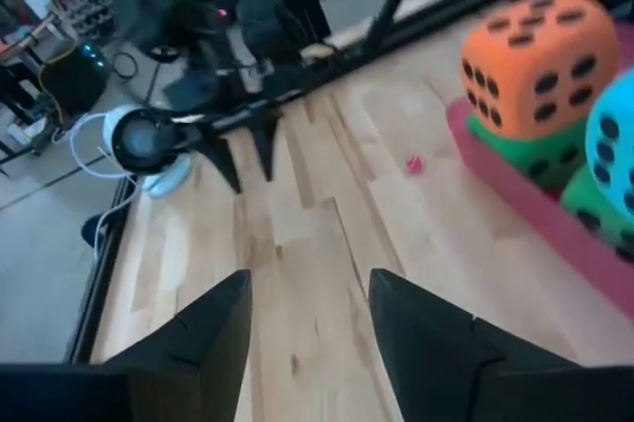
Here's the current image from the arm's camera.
If paint floods the photo upward from the bottom, does the orange die @ [541, 51] stay clear of it longer than the green die @ [586, 202]?
[1] yes [2] no
1
Where should a robot be, right or left of the orange die @ [541, 51], to push it away from the side edge of the picture it's nearest?
[1] left [2] right
2
